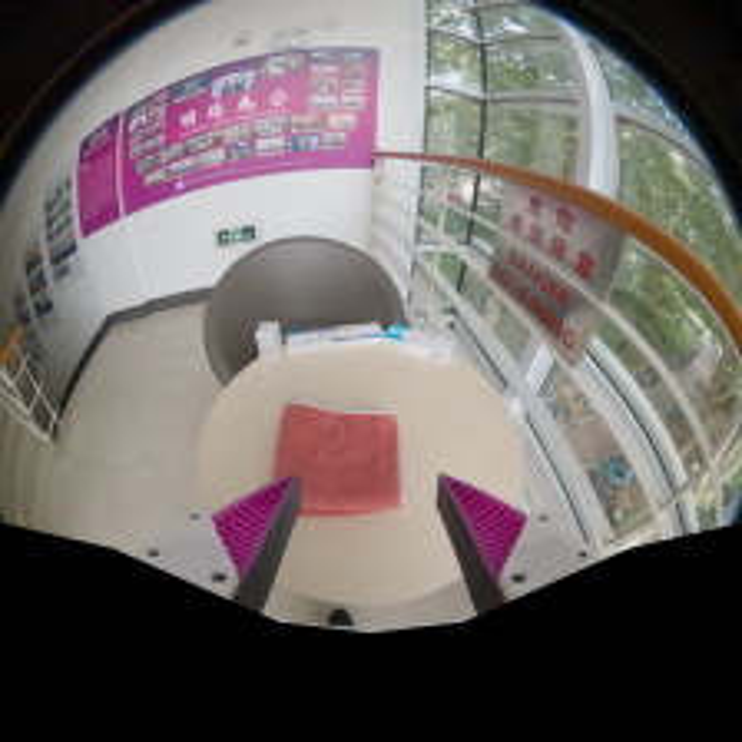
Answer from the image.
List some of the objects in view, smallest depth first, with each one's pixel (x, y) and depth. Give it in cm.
1. red cloth: [342, 462], 41.9 cm
2. danger warning sign: [558, 260], 48.8 cm
3. small white box: [269, 336], 59.2 cm
4. small white box: [425, 342], 65.9 cm
5. small white box: [322, 339], 65.9 cm
6. small white box: [346, 336], 67.4 cm
7. gray chair: [303, 283], 120.5 cm
8. green exit sign: [246, 233], 201.1 cm

